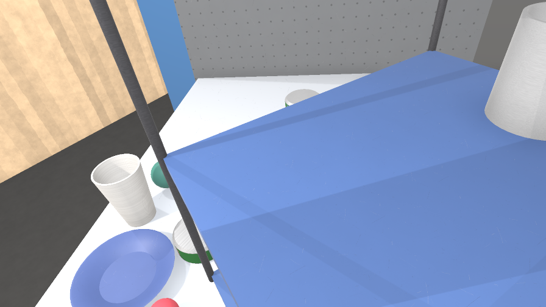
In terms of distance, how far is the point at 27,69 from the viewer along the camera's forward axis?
1.94 meters

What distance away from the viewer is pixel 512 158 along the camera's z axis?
10.20 inches

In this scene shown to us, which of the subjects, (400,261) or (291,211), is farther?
(291,211)

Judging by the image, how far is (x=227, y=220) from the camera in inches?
9.25

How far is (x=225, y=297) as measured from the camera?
0.41 meters

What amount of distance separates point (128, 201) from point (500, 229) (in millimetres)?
481

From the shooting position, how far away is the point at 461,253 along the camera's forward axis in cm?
19.7

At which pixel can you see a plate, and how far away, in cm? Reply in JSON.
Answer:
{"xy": [124, 271], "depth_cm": 47.1}

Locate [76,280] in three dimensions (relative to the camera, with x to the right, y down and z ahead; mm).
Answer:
(-286, 185, 450)

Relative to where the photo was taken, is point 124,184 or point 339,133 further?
point 124,184

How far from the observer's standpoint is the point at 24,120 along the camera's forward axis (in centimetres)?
200.8

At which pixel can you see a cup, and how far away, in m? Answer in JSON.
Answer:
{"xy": [127, 190], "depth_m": 0.482}

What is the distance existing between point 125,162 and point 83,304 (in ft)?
0.71

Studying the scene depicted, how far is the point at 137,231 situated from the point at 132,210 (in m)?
0.04

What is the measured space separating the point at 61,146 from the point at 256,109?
2.06 m

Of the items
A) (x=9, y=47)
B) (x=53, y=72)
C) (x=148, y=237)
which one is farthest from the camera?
(x=53, y=72)

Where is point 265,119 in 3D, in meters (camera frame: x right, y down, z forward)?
(-0.008, -0.038, 0.342)

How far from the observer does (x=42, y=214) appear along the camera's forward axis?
175.7 cm

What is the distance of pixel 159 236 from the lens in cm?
49.8
